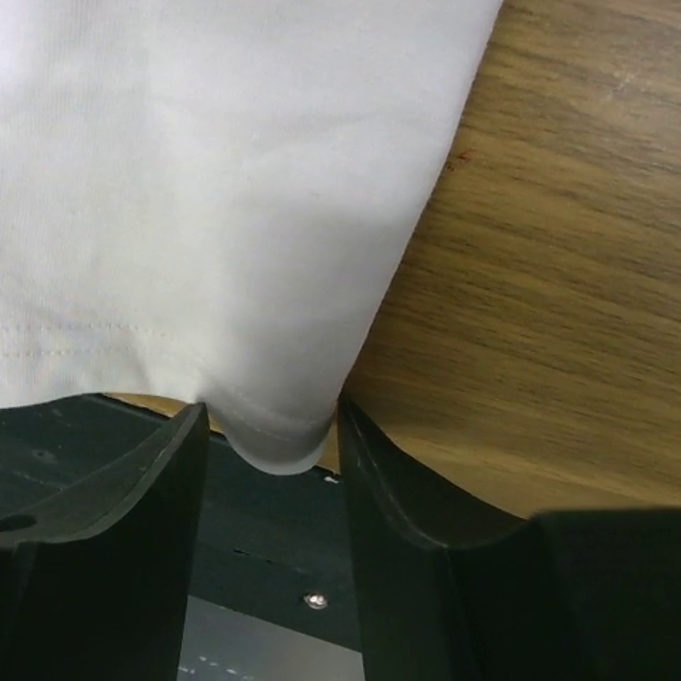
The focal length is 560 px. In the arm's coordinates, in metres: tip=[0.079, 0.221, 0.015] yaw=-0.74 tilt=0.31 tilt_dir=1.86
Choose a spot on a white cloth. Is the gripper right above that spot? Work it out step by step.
White cloth: pixel (155, 197)
Going straight down, the gripper lands at: (270, 417)
Offset right in the image ≈ -0.023 m
Offset up in the image ≈ 0.060 m
Image right, in the arm's axes = (cos(yaw), sin(yaw)) = (cos(-0.74), sin(-0.74)) = (0.738, -0.674)
Image up, in the arm's axes = (-sin(yaw), cos(yaw)) = (0.674, 0.738)
Move = offset right × image right + offset up × image up = -0.023 × (0.738, -0.674) + 0.060 × (0.674, 0.738) = (0.023, 0.060) m
Target = tip + move = (0.079, 0.221) + (0.023, 0.060) = (0.102, 0.281) m
Distance to move = √(0.023² + 0.060²) = 0.064 m
Lined up (within 0.02 m)? 0.064 ≥ 0.02, so no
